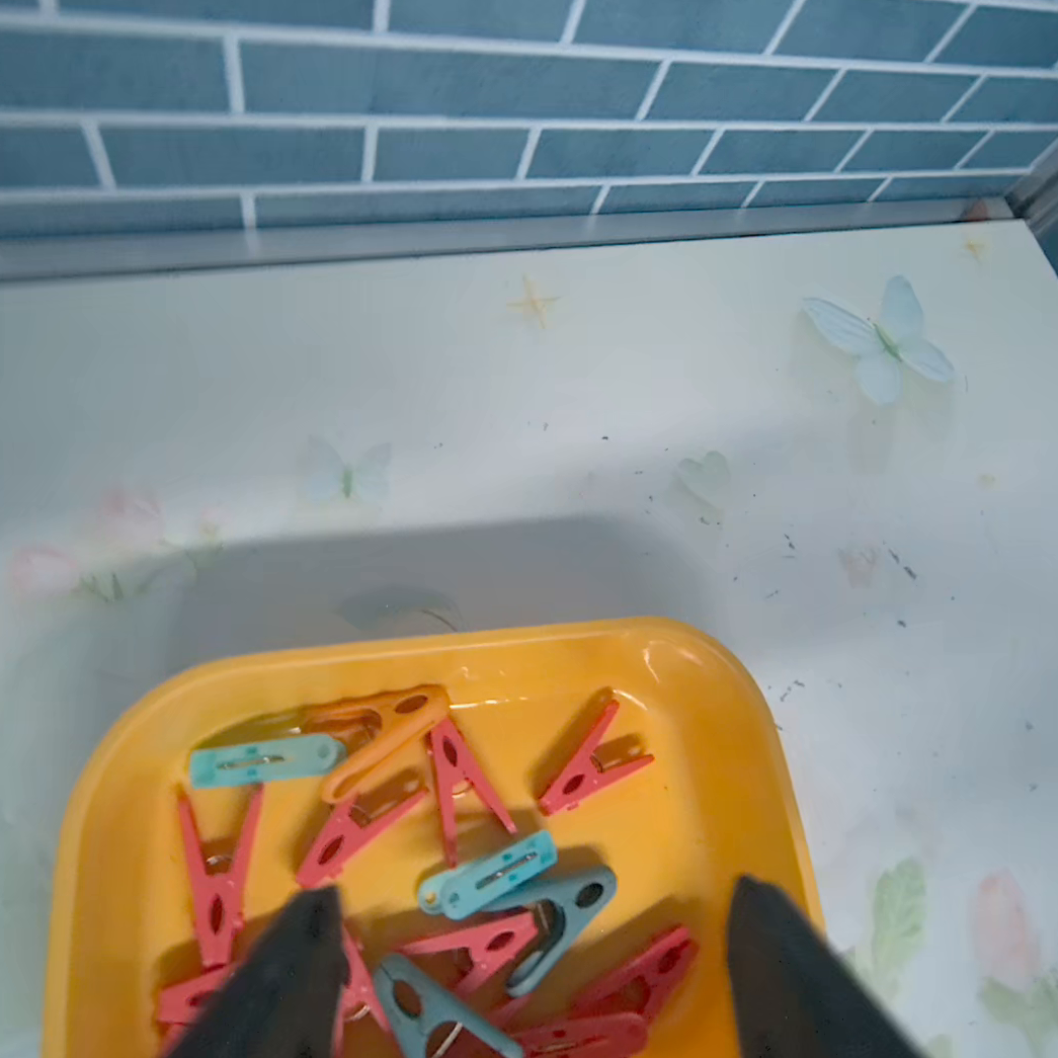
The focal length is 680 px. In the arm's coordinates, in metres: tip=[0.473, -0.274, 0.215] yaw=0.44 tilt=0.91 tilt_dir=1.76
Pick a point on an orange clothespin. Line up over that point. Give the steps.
Orange clothespin: at (396, 713)
Spot straight below the gripper: (381, 845)
Gap right in the image: about -0.001 m
Gap up in the image: about 0.046 m
Image right, in the arm's axes = (cos(yaw), sin(yaw)) = (cos(0.44), sin(0.44)) = (0.905, 0.426)
Image up, in the arm's axes = (-sin(yaw), cos(yaw)) = (-0.426, 0.905)
Move = gap right * image right + gap up * image up = -0.001 * (0.905, 0.426) + 0.046 * (-0.426, 0.905) = (-0.021, 0.041) m
Goal = tip + move = (0.473, -0.274) + (-0.021, 0.041) = (0.452, -0.233) m
Length of the move = sqrt((-0.021)^2 + 0.041^2) = 0.046 m
Lined up to begin with (within 0.02 m)? 0.046 >= 0.02, so no
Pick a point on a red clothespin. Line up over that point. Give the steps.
Red clothespin: at (585, 777)
Spot straight below the gripper: (381, 845)
Gap right in the image: about 0.083 m
Gap up in the image: about 0.024 m
Image right, in the arm's axes = (cos(yaw), sin(yaw)) = (cos(0.44), sin(0.44)) = (0.905, 0.426)
Image up, in the arm's axes = (-sin(yaw), cos(yaw)) = (-0.426, 0.905)
Move = gap right * image right + gap up * image up = 0.083 * (0.905, 0.426) + 0.024 * (-0.426, 0.905) = (0.065, 0.057) m
Goal = tip + move = (0.473, -0.274) + (0.065, 0.057) = (0.538, -0.217) m
Length of the move = sqrt(0.065^2 + 0.057^2) = 0.086 m
Lined up to begin with (within 0.02 m)? 0.086 >= 0.02, so no
